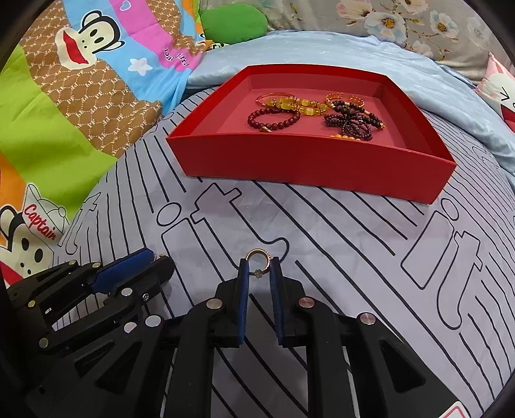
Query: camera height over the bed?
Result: 0.124m.
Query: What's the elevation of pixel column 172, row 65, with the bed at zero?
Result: 0.068m.
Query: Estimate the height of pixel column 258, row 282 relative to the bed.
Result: 0.000m.
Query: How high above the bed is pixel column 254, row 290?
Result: 0.000m.
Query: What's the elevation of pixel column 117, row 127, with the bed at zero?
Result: 0.022m.
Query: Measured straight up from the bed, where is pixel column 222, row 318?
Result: 0.043m.
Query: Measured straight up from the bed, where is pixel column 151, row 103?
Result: 0.022m.
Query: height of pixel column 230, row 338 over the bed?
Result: 0.047m.
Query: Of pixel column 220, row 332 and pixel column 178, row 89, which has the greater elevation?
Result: Pixel column 220, row 332.
